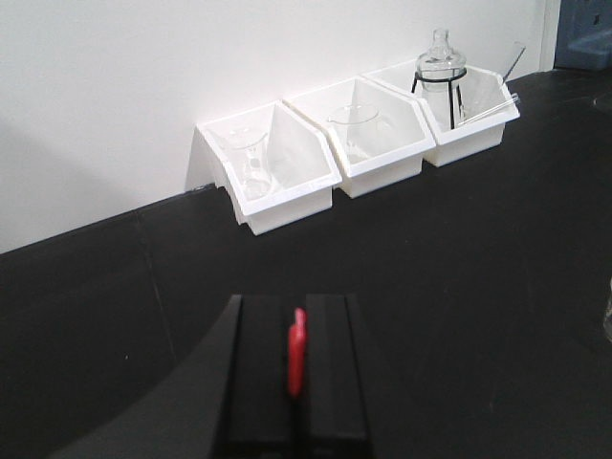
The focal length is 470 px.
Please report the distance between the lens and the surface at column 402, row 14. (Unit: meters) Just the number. 0.856
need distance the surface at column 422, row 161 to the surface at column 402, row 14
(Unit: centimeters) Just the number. 27.8
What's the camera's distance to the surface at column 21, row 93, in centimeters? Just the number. 67.1
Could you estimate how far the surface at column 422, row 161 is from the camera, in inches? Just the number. 31.2
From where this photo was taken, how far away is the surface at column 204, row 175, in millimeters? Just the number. 840
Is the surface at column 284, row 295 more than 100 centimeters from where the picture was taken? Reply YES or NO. NO
